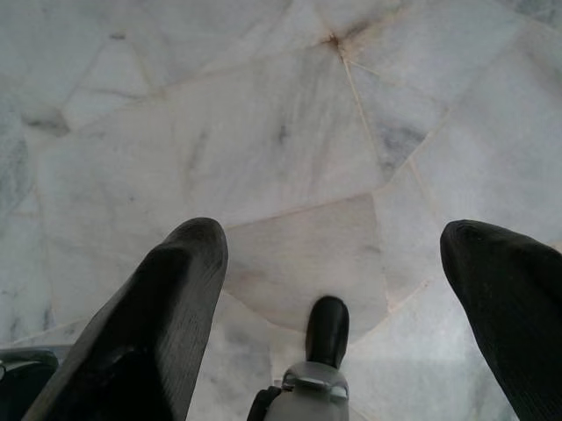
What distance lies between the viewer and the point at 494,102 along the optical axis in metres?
0.66

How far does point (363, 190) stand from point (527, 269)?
0.61 m

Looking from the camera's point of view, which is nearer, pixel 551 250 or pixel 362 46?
pixel 551 250

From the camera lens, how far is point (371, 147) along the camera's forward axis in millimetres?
671

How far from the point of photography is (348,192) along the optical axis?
666 millimetres

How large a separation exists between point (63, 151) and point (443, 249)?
886 millimetres

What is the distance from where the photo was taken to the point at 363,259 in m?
0.65

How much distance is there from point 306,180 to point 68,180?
523mm

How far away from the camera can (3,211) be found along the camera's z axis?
78.1 centimetres

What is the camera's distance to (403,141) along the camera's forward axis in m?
0.67

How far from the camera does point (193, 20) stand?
0.78 metres

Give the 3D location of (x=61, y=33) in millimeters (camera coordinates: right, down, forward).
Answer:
(-524, -415, 842)

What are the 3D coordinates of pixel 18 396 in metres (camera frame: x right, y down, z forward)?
(-0.229, 0.166, 0.307)

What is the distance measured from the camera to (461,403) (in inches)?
23.72

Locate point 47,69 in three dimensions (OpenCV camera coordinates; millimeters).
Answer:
(-554, -327, 836)

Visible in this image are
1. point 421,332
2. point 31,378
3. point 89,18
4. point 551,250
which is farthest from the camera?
point 89,18

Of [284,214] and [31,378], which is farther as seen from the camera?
[284,214]

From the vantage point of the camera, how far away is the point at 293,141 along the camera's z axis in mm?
694

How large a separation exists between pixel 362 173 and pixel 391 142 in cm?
8.1

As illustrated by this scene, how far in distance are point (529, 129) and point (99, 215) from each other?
2.821 ft

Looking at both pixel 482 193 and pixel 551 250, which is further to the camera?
pixel 482 193

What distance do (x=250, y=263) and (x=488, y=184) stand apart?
0.46 meters

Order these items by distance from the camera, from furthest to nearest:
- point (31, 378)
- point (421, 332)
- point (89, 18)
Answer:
point (89, 18)
point (421, 332)
point (31, 378)
